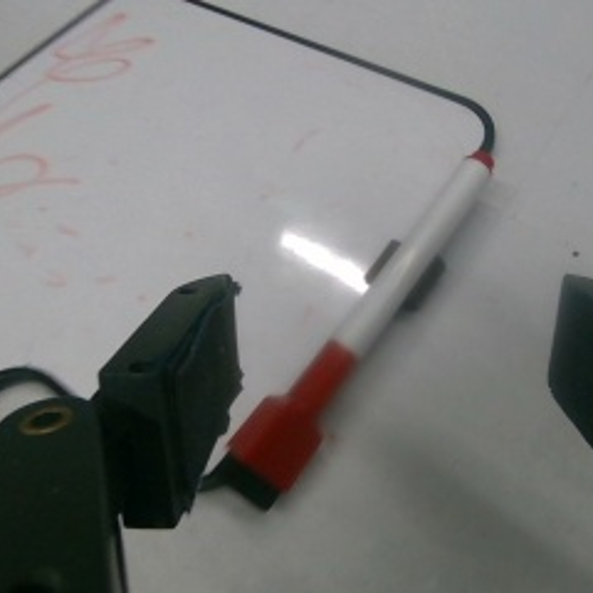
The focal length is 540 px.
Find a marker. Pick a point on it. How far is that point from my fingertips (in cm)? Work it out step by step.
Where the fingertips would meet: pixel (394, 337), depth ≈ 11.2 cm
Marker: pixel (275, 443), depth ≈ 13.4 cm
Ahead = object depth - fingertip depth = 13.4 - 11.2 = 2.2 cm
Right of the fingertips ≈ -2.8 cm
Down from the fingertips ≈ 2.8 cm
Straight-line distance = √(ahead² + right² + down²) = √(2.2² + (-2.8)² + 2.8²) = 4.5 cm
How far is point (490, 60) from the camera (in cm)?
20.7
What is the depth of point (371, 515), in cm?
13.4
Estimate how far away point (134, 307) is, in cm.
16.6
